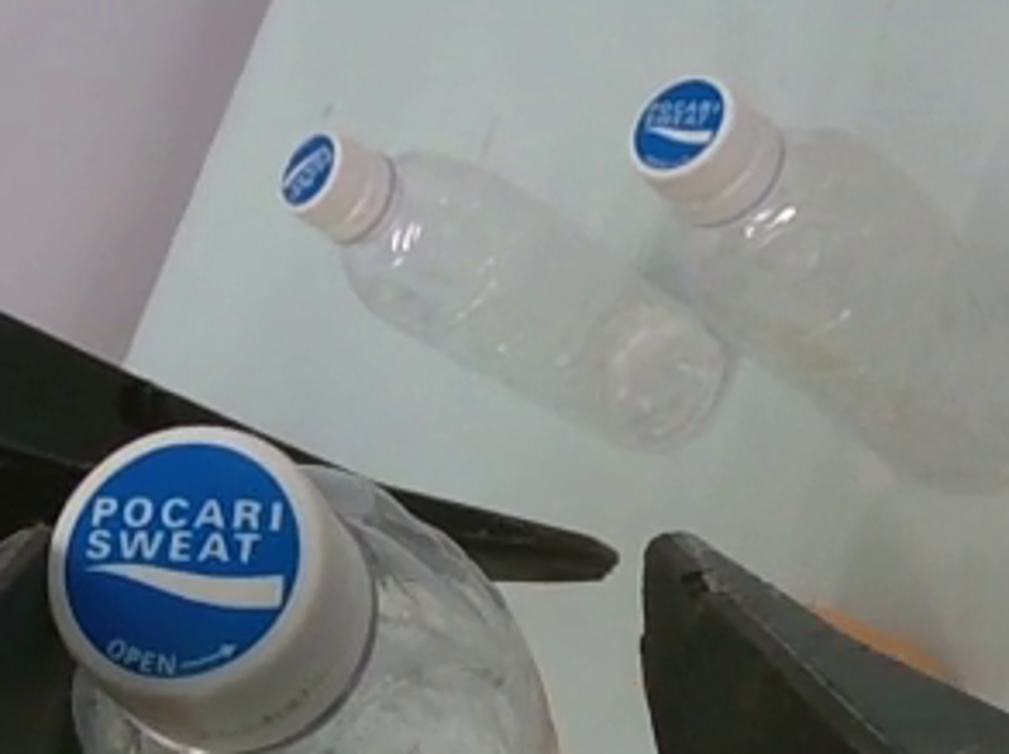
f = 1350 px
Working leftmost-first in the camera view, which should be grasped before the other, the bottle near (459, 259) or the cap near (215, 597)?

the cap

If a short strip of tape had to go all the way around its width, which is it more likely to reach around, the bottle near (459, 259) or the cap near (215, 597)?

the cap

Lit by the same flash from equal distance, which of the bottle near (459, 259) or the cap near (215, 597) would block less of the light?

the cap

If the cap near (215, 597) were pushed straight away from the bottle near (459, 259), which way would it move from the camera's view, right or left?

left

